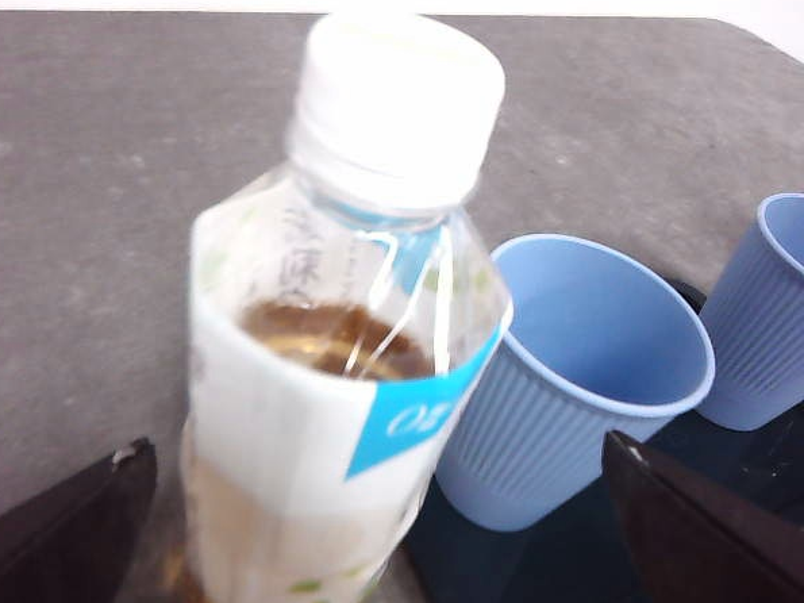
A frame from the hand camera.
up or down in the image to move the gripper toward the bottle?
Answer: Up.
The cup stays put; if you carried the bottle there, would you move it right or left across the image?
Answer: Right.
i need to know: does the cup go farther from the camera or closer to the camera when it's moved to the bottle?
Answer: Closer.
